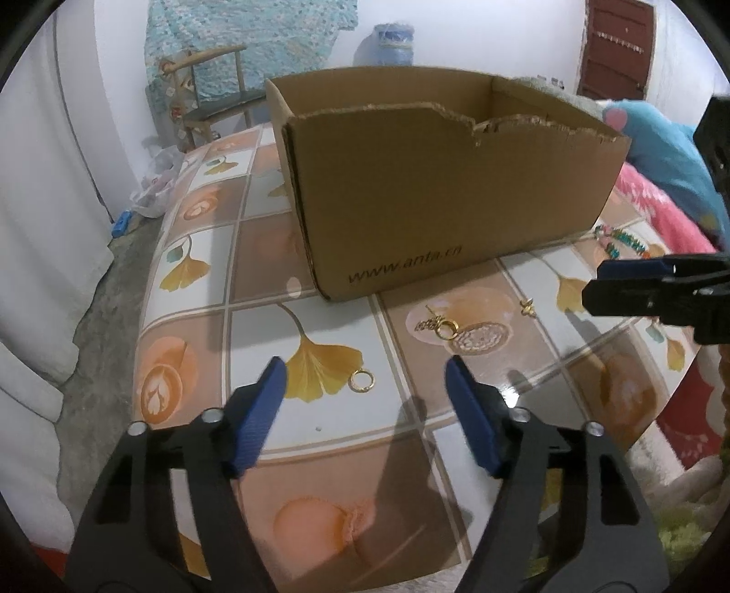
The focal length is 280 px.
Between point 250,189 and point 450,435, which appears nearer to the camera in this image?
point 450,435

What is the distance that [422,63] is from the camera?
145.8 cm

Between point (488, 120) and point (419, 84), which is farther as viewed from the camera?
point (488, 120)

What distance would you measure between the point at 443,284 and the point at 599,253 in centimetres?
18.4

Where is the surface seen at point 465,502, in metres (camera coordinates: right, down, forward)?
(0.046, 0.099, 0.097)

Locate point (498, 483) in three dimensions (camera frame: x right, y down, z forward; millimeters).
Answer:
(64, 94, 101)

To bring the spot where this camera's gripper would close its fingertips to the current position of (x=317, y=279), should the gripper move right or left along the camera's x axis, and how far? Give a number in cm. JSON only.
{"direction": "left", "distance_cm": 2.7}

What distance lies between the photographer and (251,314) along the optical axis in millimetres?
169

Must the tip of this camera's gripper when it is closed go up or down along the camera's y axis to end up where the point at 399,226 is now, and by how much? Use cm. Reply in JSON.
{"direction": "up", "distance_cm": 6.8}

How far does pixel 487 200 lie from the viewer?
145mm

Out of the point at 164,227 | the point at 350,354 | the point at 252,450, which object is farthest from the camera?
the point at 164,227

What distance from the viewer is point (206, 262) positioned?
7.81 inches

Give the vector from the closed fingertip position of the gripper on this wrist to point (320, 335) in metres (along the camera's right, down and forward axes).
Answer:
(-0.027, -0.008, 0.029)

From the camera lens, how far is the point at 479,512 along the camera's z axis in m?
0.09

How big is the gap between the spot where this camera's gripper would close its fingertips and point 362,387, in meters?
0.02

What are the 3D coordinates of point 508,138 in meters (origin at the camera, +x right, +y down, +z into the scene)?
(0.071, -0.076, 0.113)

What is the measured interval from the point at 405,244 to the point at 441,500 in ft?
0.44

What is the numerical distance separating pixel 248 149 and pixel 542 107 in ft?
1.32

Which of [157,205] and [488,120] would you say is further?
[157,205]

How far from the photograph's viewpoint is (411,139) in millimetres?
102

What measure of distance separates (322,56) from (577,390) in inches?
77.69

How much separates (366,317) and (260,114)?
167.6 cm

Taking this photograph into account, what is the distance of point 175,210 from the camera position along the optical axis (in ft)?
0.88

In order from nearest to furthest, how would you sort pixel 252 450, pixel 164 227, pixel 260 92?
pixel 252 450
pixel 164 227
pixel 260 92

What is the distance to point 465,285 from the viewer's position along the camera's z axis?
0.18m

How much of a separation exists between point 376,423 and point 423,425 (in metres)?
0.02

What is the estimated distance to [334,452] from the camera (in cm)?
11.6
